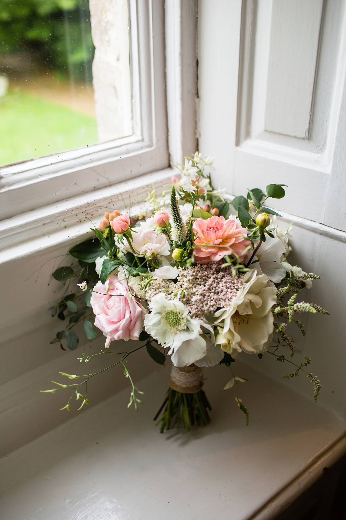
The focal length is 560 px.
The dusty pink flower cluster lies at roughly 26.5 inches from the camera.
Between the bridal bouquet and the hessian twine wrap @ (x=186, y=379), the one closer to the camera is the bridal bouquet.
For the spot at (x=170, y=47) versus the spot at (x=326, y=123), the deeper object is the spot at (x=170, y=47).
